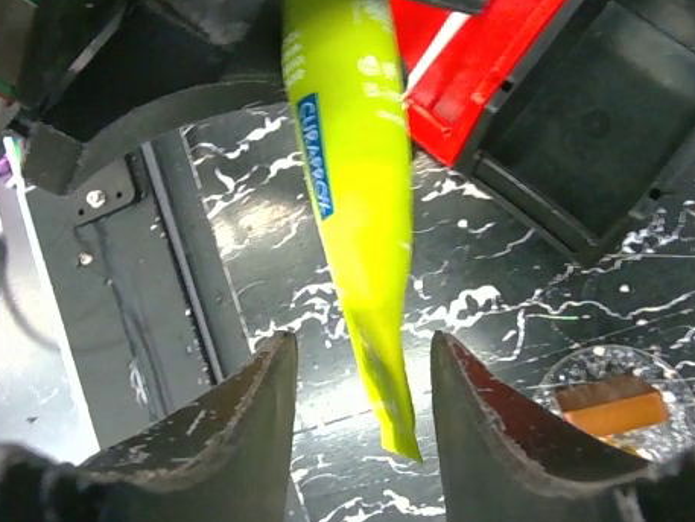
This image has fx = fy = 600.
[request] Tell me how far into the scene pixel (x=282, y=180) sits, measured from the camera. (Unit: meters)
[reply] 0.493 m
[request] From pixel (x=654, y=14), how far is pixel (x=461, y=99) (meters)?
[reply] 0.144 m
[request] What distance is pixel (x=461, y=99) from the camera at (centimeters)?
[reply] 45.3 cm
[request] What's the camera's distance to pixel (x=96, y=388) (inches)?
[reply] 20.7 in
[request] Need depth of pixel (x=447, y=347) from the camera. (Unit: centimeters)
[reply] 12.6 cm
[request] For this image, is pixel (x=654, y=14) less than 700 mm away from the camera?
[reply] yes
